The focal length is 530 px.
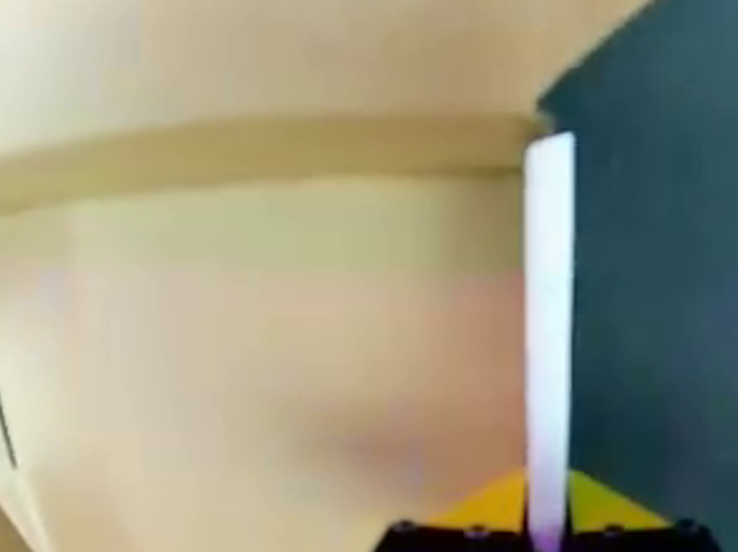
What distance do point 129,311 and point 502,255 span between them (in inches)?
3.87

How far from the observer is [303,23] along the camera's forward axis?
11.7cm

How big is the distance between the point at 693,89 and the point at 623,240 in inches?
1.58

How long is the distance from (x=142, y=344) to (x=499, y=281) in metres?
0.094

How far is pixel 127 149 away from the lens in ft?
0.441

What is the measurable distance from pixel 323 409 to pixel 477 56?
0.086 m

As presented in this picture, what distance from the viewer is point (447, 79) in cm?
10.8

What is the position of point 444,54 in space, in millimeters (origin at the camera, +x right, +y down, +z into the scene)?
(14, -48, 108)

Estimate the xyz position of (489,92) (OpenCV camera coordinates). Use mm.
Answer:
(24, -40, 107)

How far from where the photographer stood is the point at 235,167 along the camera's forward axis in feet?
0.410

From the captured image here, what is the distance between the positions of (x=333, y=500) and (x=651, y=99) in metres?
0.120

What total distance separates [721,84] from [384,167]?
81 millimetres

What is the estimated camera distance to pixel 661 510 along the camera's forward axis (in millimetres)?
105

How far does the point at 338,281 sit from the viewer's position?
0.396ft

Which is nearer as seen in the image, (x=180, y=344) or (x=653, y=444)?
(x=653, y=444)

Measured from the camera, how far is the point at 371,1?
111 mm

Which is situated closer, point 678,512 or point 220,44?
point 678,512

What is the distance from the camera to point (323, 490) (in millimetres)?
120

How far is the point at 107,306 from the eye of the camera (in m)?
0.136

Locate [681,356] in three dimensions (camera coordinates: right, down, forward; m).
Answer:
(0.069, 0.019, 0.102)
